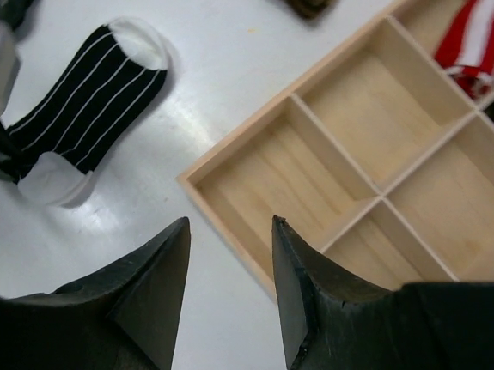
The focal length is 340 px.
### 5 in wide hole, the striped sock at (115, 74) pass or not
yes

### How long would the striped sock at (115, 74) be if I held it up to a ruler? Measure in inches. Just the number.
7.3

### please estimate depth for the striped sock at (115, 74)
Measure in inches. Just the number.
12.1

